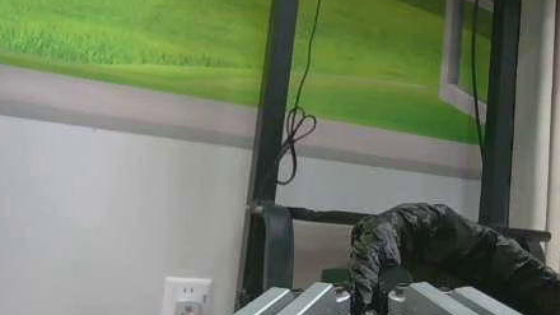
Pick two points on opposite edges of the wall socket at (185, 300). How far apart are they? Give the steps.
True size ≈ 7.9 cm
Opposite edges: (164, 299), (208, 302)
Size in pixels = √((208 - 164)² + (302 - 299)²) = 44 px
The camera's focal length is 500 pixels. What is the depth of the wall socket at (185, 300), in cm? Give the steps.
Distance = focal length × true size / size in pixels = 500 × 7.9 / 44 = 89.8 cm
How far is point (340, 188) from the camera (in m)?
1.066
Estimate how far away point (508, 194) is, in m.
1.084
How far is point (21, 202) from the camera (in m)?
0.840
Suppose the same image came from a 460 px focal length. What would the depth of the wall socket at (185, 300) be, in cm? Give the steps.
Distance = focal length × true size / size in pixels = 460 × 7.9 / 44 = 82.6 cm
